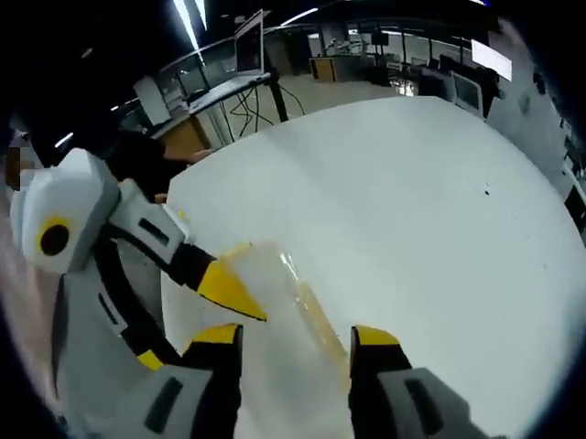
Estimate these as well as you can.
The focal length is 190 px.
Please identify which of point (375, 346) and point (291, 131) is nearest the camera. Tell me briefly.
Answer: Point (375, 346) is nearer.
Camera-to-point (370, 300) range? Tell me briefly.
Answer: The camera is 186 millimetres from point (370, 300).
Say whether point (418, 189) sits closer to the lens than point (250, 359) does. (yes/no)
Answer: No.
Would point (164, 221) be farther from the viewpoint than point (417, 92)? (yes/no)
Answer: No.
